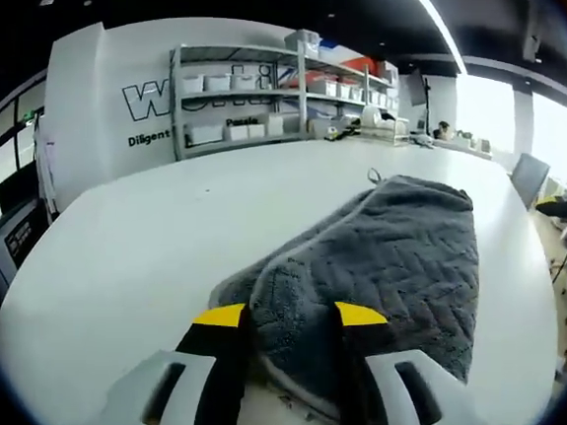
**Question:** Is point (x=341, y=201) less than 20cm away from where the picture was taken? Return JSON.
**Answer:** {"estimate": false}

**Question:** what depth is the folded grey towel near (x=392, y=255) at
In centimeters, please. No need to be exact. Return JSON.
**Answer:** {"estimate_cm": 15}

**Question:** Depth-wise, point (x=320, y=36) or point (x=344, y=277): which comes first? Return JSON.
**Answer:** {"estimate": "point (x=344, y=277)"}

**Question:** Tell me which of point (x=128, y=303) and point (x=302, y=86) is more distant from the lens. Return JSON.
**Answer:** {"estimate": "point (x=302, y=86)"}

